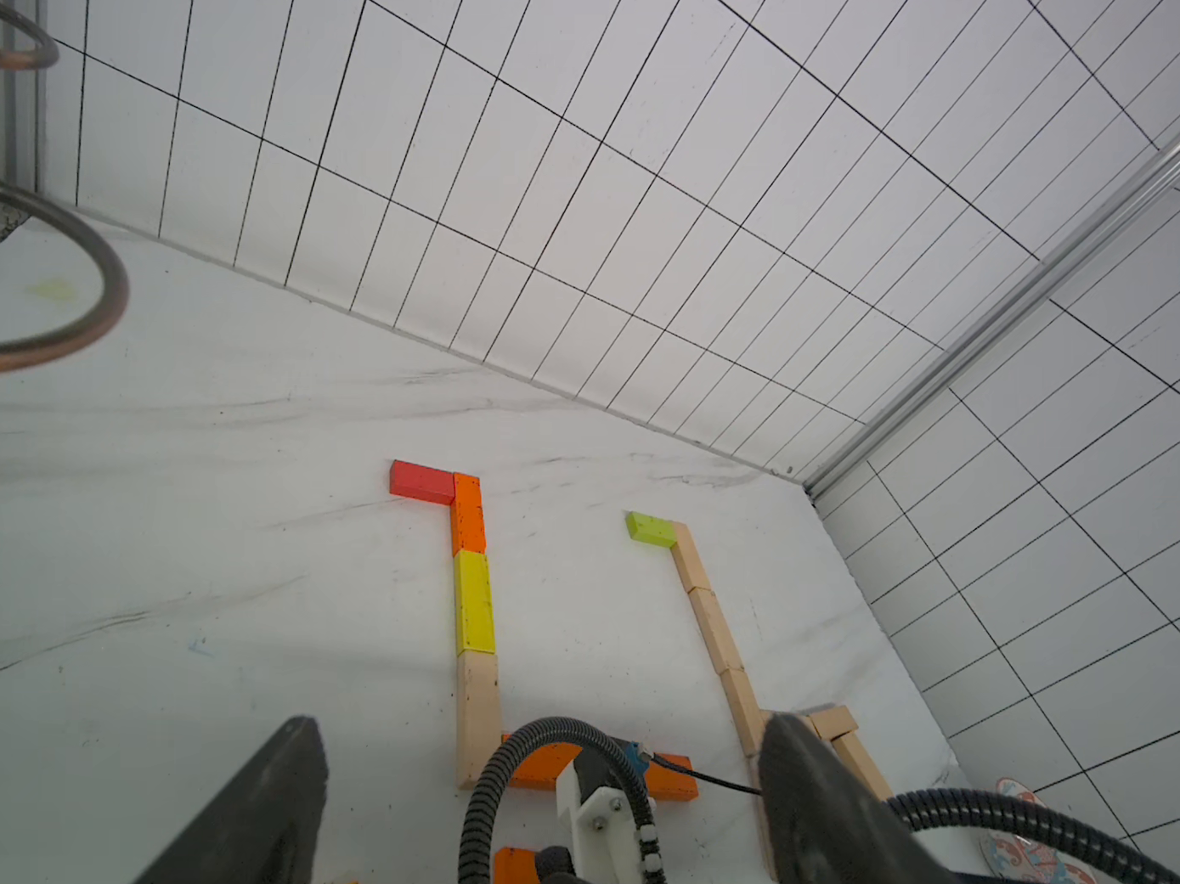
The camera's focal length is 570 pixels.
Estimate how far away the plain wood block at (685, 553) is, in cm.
64.2
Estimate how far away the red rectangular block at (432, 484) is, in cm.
53.5
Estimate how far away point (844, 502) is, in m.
0.995
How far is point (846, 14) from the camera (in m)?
0.573
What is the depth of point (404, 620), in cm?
45.6
